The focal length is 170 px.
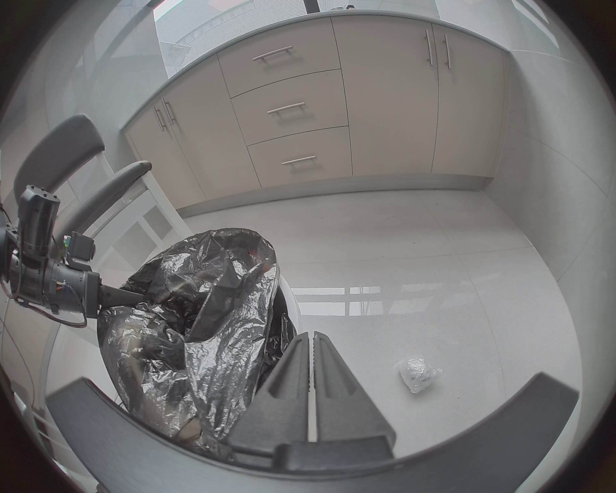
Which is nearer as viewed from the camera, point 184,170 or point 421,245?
point 421,245

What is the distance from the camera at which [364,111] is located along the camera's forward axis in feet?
1.667

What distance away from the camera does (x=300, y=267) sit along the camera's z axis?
545mm

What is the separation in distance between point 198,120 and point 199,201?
0.484 meters

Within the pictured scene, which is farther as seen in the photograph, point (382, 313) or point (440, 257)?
point (440, 257)

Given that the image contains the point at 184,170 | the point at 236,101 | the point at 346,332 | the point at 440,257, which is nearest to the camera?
the point at 346,332

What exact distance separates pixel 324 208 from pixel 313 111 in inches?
16.52

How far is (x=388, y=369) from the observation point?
285mm

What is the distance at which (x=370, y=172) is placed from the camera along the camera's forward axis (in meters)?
0.687

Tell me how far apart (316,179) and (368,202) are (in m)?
0.266

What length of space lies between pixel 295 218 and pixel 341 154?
1.139 ft

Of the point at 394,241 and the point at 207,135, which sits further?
the point at 207,135

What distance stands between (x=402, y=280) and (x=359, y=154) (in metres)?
0.531

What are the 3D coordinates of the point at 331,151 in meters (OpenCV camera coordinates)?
(0.098, -0.404, 0.644)

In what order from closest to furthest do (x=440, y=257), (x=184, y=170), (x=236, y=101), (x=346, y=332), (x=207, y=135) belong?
(x=346, y=332) < (x=440, y=257) < (x=236, y=101) < (x=207, y=135) < (x=184, y=170)

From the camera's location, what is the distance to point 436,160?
0.578 metres

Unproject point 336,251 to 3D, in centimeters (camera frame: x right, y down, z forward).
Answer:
(9.7, 1.5, 56.4)

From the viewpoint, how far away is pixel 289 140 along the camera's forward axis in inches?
24.74

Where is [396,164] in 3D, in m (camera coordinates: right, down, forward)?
(0.389, -0.362, 0.639)

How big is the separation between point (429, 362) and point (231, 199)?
111.1 centimetres

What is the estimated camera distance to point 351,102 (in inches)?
19.34

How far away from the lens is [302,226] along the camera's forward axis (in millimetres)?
701

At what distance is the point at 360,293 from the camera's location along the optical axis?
435mm
